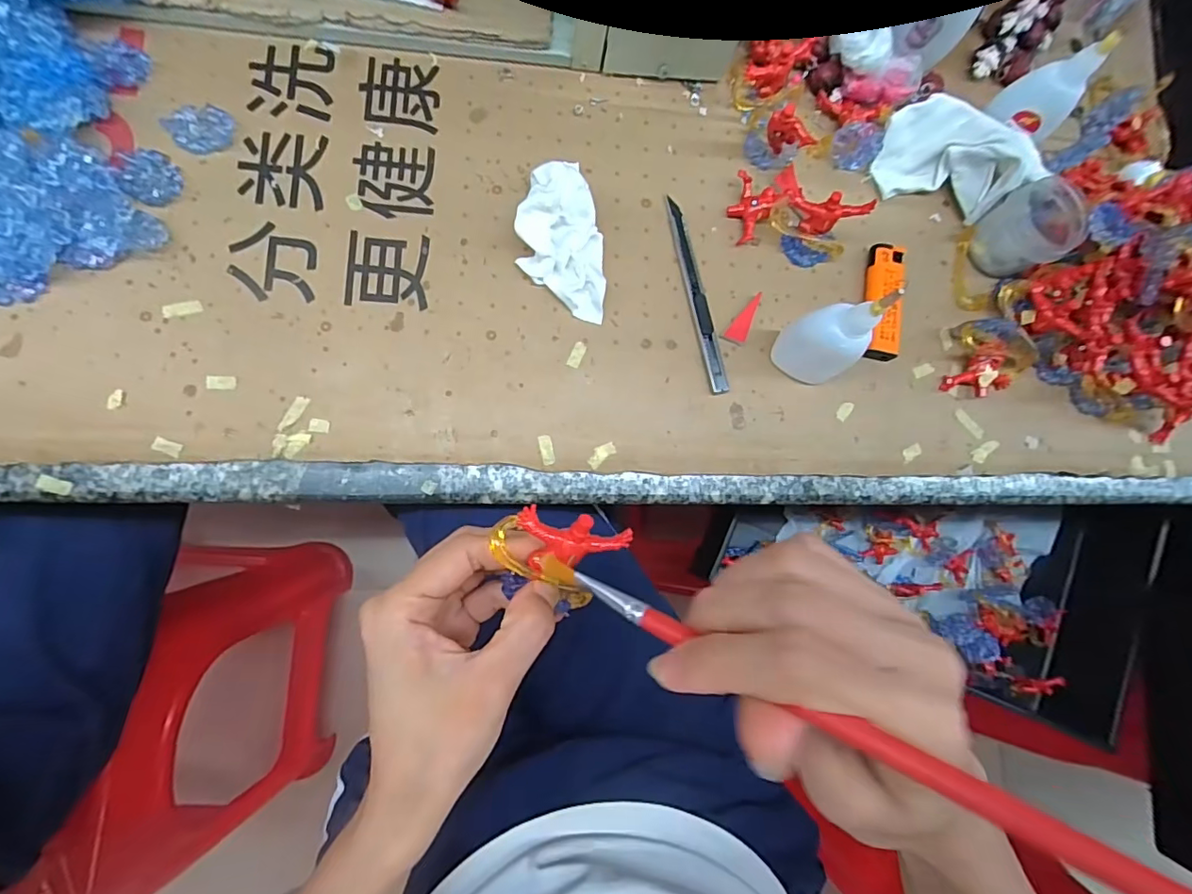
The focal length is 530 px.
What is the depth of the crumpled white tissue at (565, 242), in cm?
33.6
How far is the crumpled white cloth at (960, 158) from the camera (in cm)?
37.4
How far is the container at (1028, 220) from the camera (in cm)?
37.3
